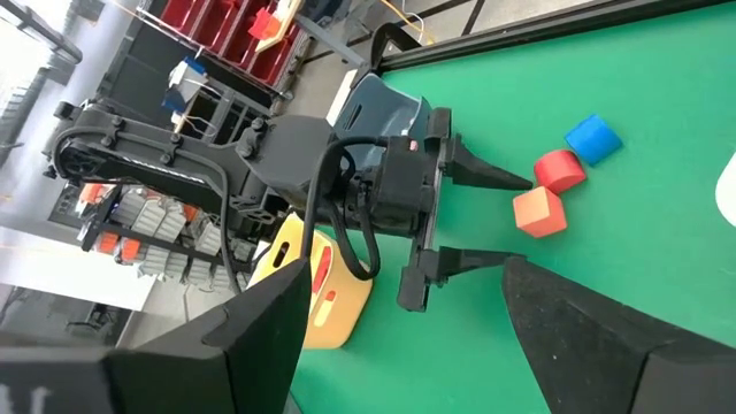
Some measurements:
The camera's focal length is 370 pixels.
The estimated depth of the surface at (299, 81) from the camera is 401.1 cm.
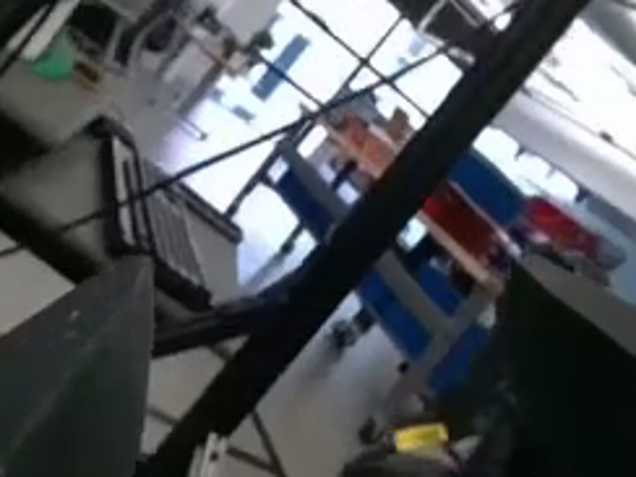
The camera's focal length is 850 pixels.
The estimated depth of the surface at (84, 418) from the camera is 7.5 cm.
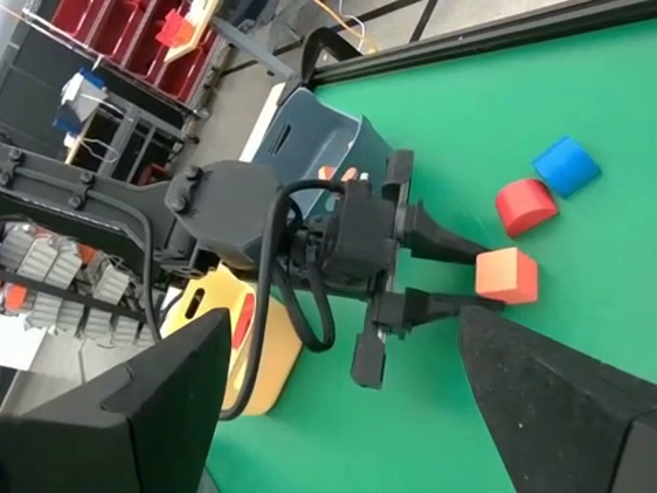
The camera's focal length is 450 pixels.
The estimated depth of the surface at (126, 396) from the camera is 6.0 cm.
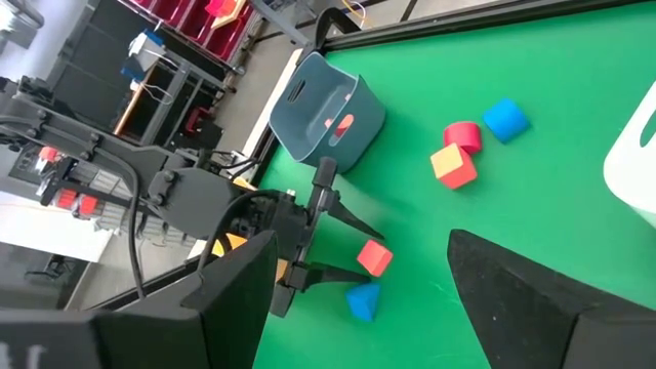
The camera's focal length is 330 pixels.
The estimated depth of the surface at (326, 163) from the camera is 36.6 cm.
